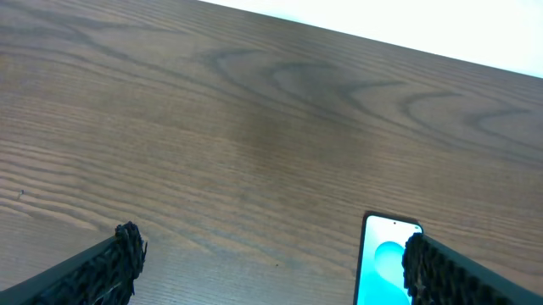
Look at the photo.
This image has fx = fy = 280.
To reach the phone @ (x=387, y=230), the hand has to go right.
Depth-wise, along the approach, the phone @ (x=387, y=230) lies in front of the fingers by 7.6 in.
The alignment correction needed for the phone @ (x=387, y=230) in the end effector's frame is 5.6 in right and 6.4 in down.
